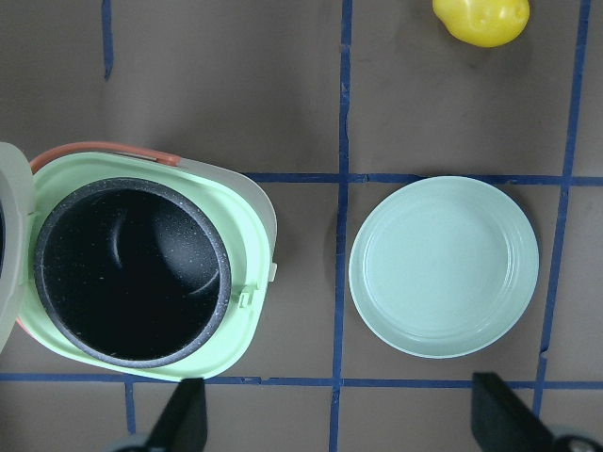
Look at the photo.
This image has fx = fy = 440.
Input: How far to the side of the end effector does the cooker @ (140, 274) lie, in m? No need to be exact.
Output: left by 0.17
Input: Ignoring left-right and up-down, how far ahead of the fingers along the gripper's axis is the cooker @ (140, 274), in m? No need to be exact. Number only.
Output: 0.26
